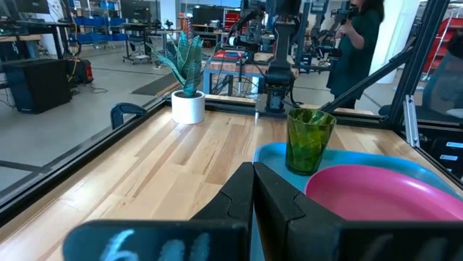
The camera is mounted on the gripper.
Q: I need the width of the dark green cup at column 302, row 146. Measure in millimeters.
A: 75
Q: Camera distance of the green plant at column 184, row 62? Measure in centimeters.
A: 60.9
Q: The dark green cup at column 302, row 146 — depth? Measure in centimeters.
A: 44.1
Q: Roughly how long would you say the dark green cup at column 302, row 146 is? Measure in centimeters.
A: 13.3
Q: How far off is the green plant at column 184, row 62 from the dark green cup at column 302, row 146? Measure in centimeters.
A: 37.1
